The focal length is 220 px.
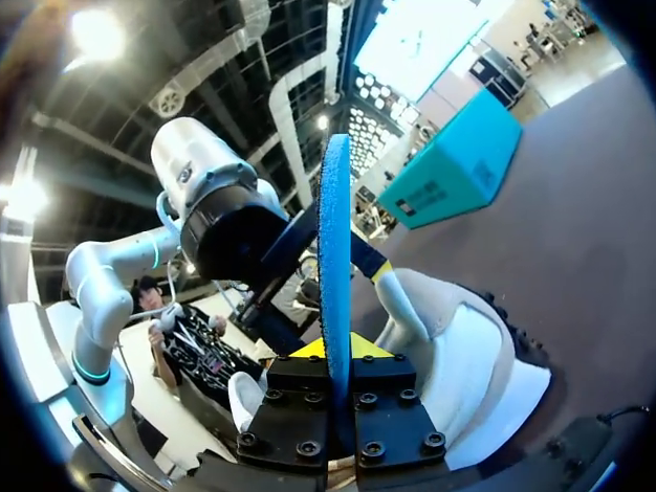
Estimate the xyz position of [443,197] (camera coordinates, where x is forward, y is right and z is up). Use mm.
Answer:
(386, 226, 98)

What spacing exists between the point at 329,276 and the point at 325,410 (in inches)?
1.82

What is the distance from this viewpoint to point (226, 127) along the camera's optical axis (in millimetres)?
4804

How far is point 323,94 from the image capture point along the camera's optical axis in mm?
5586

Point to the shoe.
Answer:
[454, 362]

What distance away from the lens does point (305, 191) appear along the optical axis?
307.57 inches

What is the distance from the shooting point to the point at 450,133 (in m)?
0.294

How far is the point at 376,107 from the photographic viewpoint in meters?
5.636

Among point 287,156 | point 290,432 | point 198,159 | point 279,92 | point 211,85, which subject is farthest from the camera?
point 287,156

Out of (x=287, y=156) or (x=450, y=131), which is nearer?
(x=450, y=131)

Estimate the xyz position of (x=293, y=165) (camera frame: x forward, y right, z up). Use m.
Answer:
(7.055, -1.169, 2.699)

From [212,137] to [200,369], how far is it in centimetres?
118.6

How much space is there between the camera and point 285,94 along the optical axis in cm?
492.4

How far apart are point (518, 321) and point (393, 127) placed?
6974mm

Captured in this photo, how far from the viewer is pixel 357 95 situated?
5663mm

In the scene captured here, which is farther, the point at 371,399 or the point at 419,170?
the point at 419,170

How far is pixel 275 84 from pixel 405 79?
4.816m

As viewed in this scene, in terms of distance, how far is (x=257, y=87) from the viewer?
4.369 metres
